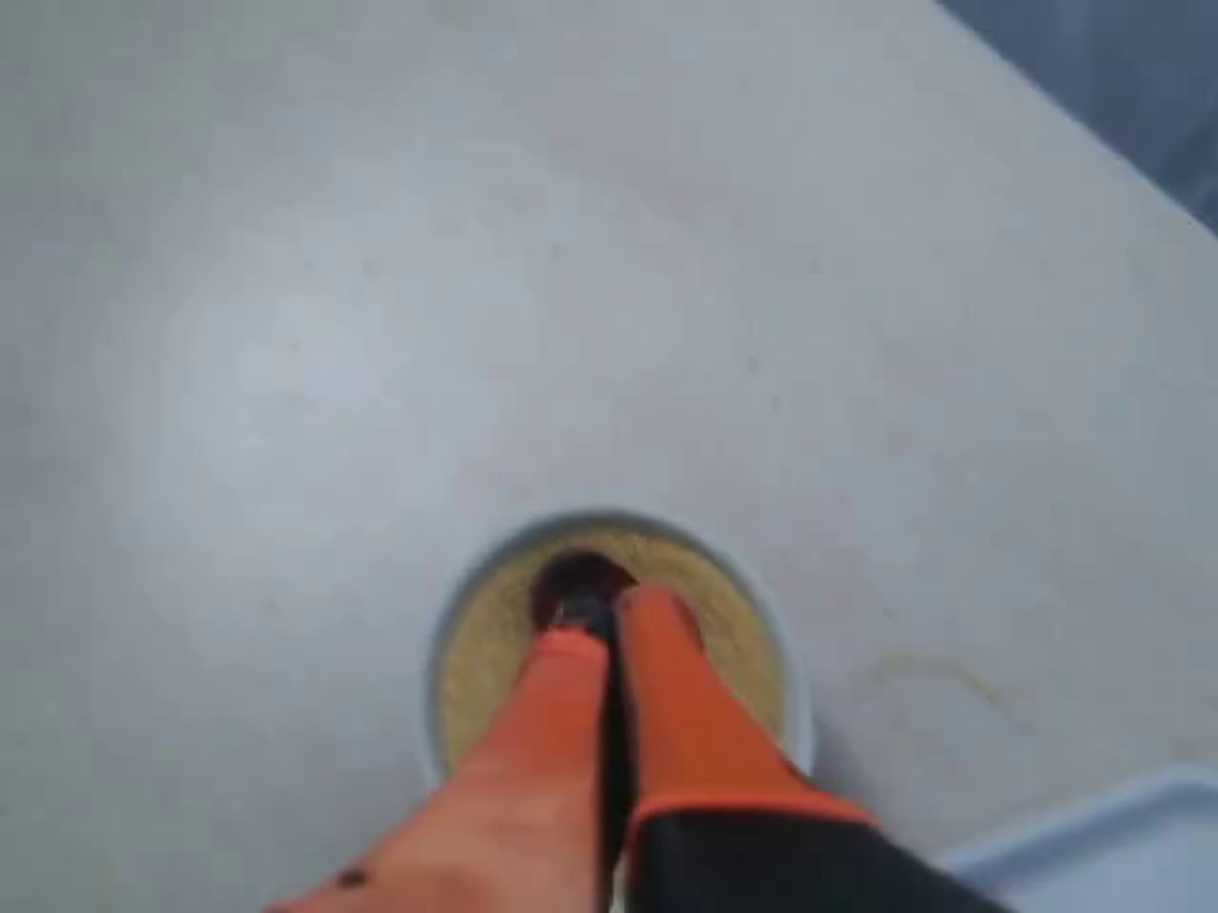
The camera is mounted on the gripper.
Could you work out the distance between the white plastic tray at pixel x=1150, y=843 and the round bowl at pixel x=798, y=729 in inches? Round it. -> 6 inches
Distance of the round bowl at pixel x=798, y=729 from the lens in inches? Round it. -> 12 inches
